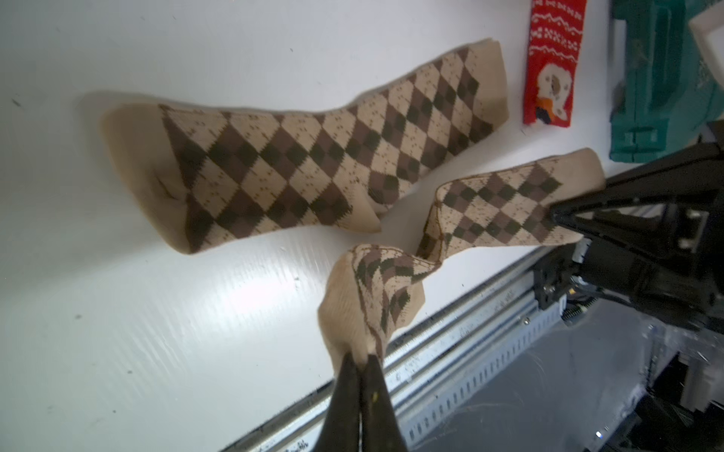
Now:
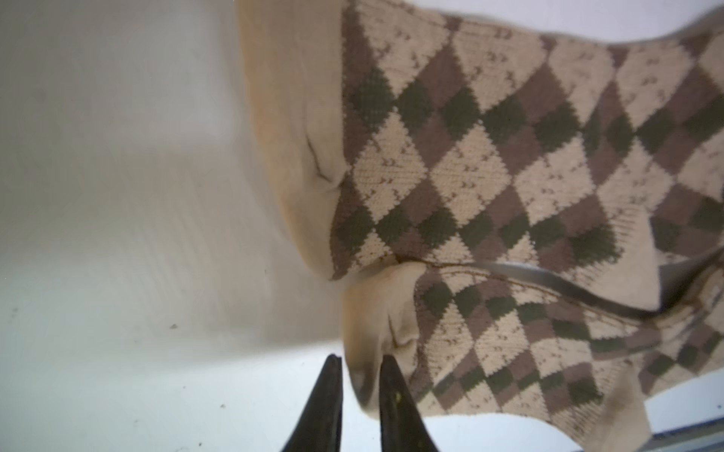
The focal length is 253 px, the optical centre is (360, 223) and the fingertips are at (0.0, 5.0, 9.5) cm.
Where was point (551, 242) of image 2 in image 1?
[323, 210]
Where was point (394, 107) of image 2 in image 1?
[207, 156]
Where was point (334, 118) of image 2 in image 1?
[172, 166]
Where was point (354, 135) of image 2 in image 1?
[187, 173]
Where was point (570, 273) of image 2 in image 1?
[335, 223]
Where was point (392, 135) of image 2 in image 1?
[210, 170]
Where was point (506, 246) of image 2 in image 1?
[297, 216]
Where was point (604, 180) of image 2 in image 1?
[334, 174]
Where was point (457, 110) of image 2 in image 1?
[245, 153]
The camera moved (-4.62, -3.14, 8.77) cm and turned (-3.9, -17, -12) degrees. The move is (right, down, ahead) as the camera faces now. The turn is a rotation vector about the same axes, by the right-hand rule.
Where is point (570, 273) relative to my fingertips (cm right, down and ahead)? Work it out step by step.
Match in image 1: (335, 223)
Lens distortion: small
Without the rotation = (335, 223) rotated by (3.9, 17, 12) degrees = (413, 208)
Disparity in x = 413 - 570 = -157 px
Pixels from centre = 413 - 360 = 53 px
Depth = (focal length × move right - pixels from centre × move ahead) / disparity = (253 × (-4.62) - 53 × 8.77) / (-157) = (-1168.86 - 464.81) / (-157) = -1633.67 / (-157) = 10.4 cm
Right of the camera ≈ 8.7 cm
Down from the camera ≈ 1.9 cm
Offset = (right, down, depth) - fingertips = (8.7, 1.9, 10.4) - (0.0, 5.0, 9.5) = (8.7, -3.1, 0.9) cm
Between the fingers? no
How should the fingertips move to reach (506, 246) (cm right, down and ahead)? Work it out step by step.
Match in image 1: (297, 216)
Lens distortion: small
Without the rotation = (297, 216) rotated by (3.9, 17, 12) degrees = (377, 194)
Disparity in x = 377 - 506 = -129 px
Pixels from centre = 377 - 360 = 17 px
Depth = (focal length × move right - pixels from centre × move ahead) / disparity = (253 × (-4.62) - 17 × 8.77) / (-129) = (-1168.86 - 149.09) / (-129) = -1317.95 / (-129) = 10.2 cm
Right of the camera = (x - centre x) × depth / focal length = (506 - 360) × 10.2 / 253 = 5.9 cm
Down from the camera = (y - centre y) × depth / focal length = (246 - 223) × 10.2 / 253 = 0.9 cm
Offset = (right, down, depth) - fingertips = (5.9, 0.9, 10.2) - (0.0, 5.0, 9.5) = (5.9, -4.1, 0.7) cm
Between the fingers? no
